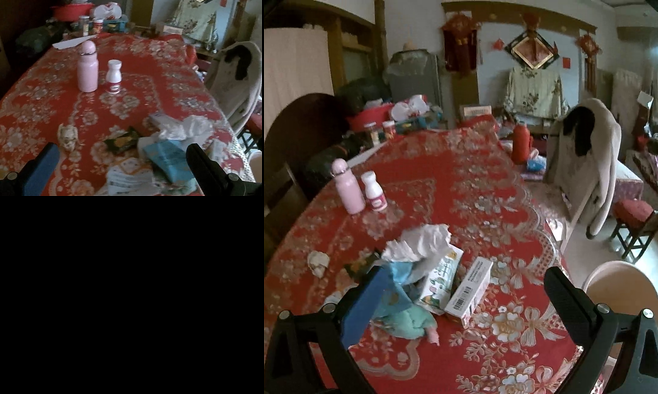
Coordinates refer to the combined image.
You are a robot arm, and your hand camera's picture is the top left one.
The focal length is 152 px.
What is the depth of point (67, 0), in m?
1.002
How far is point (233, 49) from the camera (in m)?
0.819
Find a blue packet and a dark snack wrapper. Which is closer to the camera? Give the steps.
Blue packet: at (165, 155), depth ~ 27.0 cm
Dark snack wrapper: at (122, 142), depth ~ 33.2 cm
Comparison: 27.0 < 33.2
Closer to the camera: blue packet
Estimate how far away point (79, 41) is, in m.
0.868
